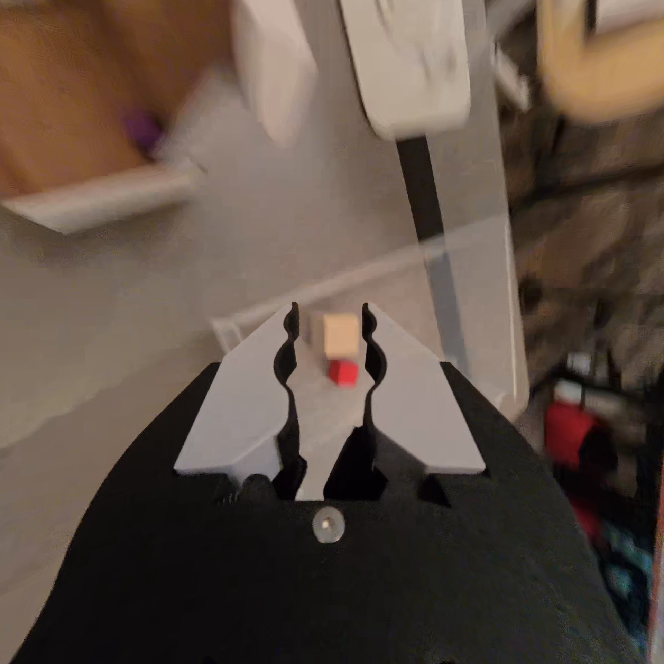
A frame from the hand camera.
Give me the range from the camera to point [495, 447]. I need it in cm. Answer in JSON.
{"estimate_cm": 6.7}
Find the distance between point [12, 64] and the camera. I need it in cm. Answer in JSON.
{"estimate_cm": 18.0}
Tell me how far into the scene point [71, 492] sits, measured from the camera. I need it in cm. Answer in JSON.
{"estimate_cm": 24.1}
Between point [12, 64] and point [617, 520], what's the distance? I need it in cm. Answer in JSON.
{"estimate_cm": 350.0}
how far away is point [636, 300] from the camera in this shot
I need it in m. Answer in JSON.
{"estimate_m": 2.631}
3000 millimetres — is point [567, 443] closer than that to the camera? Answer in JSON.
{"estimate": true}
